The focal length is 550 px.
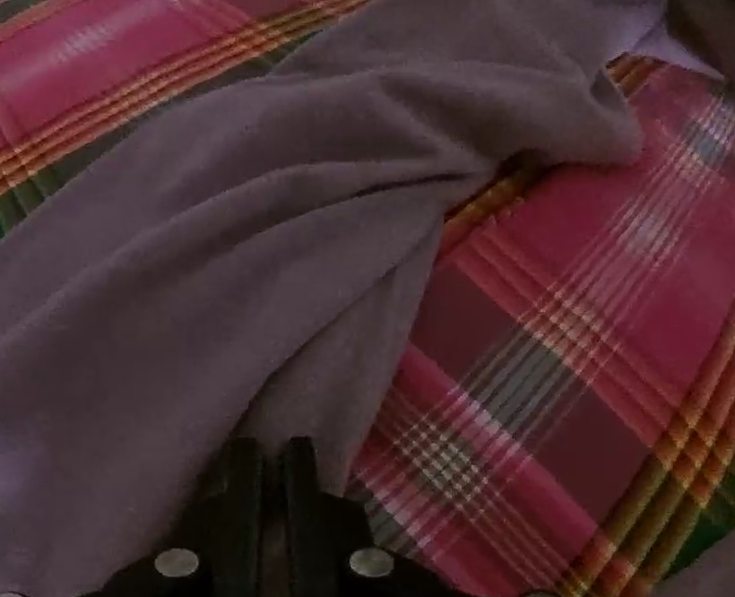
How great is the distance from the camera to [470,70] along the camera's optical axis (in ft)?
0.69

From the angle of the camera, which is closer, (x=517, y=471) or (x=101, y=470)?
(x=101, y=470)

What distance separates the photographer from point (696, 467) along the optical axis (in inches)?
6.32

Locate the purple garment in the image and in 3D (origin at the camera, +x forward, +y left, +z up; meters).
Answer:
[119, 255], at (0.144, 0.070, 0.013)

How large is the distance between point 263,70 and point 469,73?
0.10 metres

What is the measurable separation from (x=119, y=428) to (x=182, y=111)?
0.453 feet

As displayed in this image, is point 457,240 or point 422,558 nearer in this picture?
point 422,558

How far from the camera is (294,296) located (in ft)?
0.51

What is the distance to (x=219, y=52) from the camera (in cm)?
25.1

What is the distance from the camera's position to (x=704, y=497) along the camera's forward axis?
15.5 cm

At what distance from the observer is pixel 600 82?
24.3cm

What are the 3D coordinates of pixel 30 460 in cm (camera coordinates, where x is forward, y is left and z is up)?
(11.9, 8.6, -4.3)

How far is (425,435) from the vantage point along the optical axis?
158 millimetres

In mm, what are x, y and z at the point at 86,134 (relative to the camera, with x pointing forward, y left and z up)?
(213, 122, 74)

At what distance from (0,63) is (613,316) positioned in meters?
0.33

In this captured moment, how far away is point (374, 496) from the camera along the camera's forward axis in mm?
147

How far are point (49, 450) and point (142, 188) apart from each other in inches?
4.04

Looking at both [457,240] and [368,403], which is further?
[457,240]
